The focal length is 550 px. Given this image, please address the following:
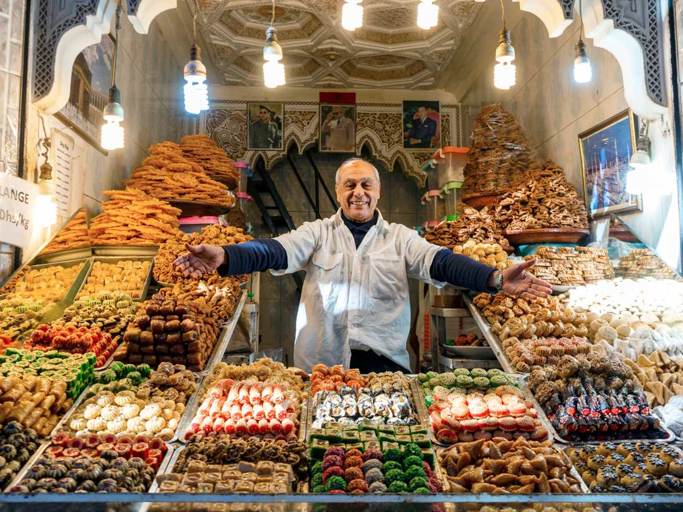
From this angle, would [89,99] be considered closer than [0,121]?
No

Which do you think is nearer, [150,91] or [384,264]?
[384,264]

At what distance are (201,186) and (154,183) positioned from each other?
1.24ft

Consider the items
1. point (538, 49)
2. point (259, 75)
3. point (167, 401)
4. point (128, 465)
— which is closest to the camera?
point (128, 465)

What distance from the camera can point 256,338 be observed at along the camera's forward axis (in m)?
4.04

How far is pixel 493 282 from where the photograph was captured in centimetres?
257

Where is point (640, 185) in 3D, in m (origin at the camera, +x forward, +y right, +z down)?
(3.20, 1.76, -0.41)

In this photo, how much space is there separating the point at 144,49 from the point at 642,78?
4716mm

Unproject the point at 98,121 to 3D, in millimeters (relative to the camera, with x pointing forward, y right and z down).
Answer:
(4475, -1927, -1074)

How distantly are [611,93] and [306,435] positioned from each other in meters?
3.67

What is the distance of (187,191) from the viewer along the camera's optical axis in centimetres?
470

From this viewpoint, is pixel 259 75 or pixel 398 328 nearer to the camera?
pixel 398 328

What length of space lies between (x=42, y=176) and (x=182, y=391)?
5.51 feet

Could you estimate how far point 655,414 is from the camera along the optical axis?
1873mm

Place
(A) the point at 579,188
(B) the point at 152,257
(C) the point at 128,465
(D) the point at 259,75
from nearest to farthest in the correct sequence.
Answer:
(C) the point at 128,465 → (B) the point at 152,257 → (A) the point at 579,188 → (D) the point at 259,75

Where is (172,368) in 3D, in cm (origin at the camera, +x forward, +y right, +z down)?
(224, -67, 45)

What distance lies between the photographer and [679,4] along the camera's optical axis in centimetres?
302

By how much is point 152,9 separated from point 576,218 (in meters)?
3.25

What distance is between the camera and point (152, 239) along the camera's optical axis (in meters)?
3.83

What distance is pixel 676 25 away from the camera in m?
3.06

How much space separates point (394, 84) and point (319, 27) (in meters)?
2.22

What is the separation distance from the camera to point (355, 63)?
8193 mm

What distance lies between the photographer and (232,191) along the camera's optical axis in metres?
6.80
